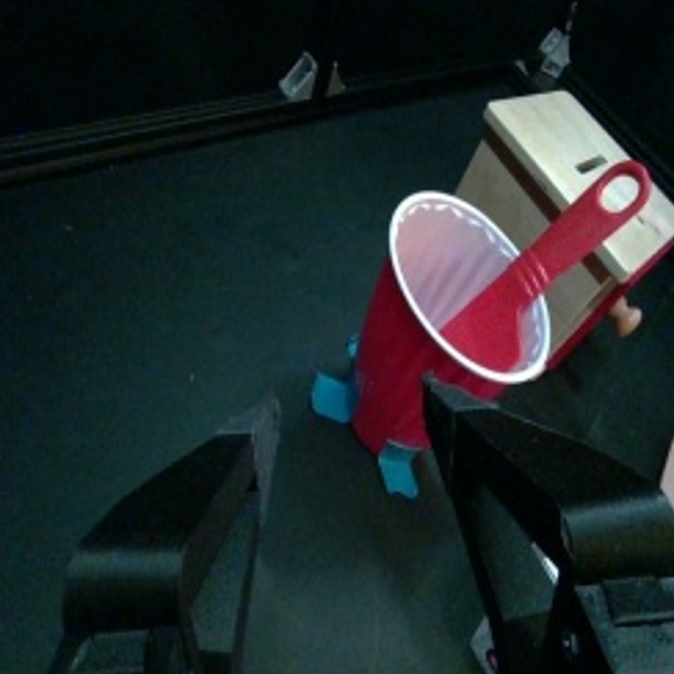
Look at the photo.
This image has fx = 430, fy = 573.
<question>How much distance separates the camera from the spot at (589, 62)? (Unit: millimeters) Return JSON.</question>
<answer>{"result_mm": 811}</answer>
<question>How far back from the lens is the spot at (349, 667)? (Unit: millimeters) Return JSON.</question>
<answer>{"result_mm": 247}</answer>
<question>Range to the spot at (9, 377)? (Unit: millimeters) Return JSON.</question>
<answer>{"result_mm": 267}</answer>
<question>Checking: how far is the spot at (189, 418) from my camera right now? (Unit: millimeters) Return JSON.</question>
<answer>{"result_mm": 288}</answer>
<question>Give the depth of the spot at (377, 553) relative to the camera. (Unit: millimeters) Return JSON.</question>
<answer>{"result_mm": 281}</answer>
<question>How distant is the spot at (377, 553) from the spot at (319, 537)? (Unit: millimeters) Return JSON.</question>
<answer>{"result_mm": 39}</answer>
<question>How far into the scene is the spot at (448, 537), counting from the camera? (Unit: millimeters) Return JSON.</question>
<answer>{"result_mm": 301}</answer>
<question>Tell me the distance between the camera and the spot at (319, 537). (Unit: millimeters) Return JSON.</question>
<answer>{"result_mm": 276}</answer>
